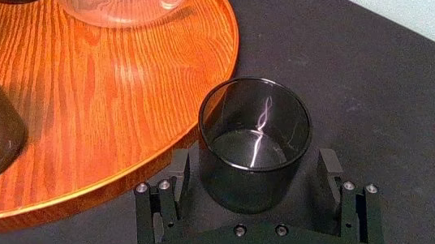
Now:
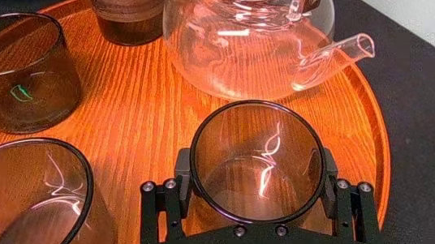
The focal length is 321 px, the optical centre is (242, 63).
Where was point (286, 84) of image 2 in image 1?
[157, 5]
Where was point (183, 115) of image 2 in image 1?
[77, 45]
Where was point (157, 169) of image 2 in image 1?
[57, 84]
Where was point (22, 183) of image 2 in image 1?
out of view
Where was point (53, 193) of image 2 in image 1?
out of view
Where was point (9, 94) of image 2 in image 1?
out of view
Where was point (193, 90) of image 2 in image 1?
[85, 27]
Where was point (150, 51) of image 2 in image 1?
[42, 5]
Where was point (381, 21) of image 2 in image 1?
out of view
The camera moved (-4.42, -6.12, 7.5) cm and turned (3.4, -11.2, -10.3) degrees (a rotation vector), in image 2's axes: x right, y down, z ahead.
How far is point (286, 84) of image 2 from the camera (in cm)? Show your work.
In image 1: (157, 5)
Lens distortion: small
With the camera's turn undone = (157, 5) rotated by (-3.4, 11.2, 10.3) degrees = (231, 18)
Shift in y = 18 - 84 = -66 px
Pixels from centre = 18 - 63 = -45 px
Depth = (focal length × move down - pixels from centre × move ahead) / shift = (321 × (-6.12) - (-45) × 7.5) / (-66) = (-1964.52 - (-337.5)) / (-66) = -1627.02 / (-66) = 24.7 cm
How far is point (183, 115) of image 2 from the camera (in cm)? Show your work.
In image 1: (77, 45)
Lens distortion: small
With the camera's turn undone = (77, 45) rotated by (-3.4, 11.2, 10.3) degrees = (154, 43)
Shift in y = 43 - 115 = -72 px
Pixels from centre = 43 - 63 = -20 px
Depth = (focal length × move down - pixels from centre × move ahead) / shift = (321 × (-6.12) - (-20) × 7.5) / (-72) = (-1964.52 - (-150)) / (-72) = -1814.52 / (-72) = 25.2 cm
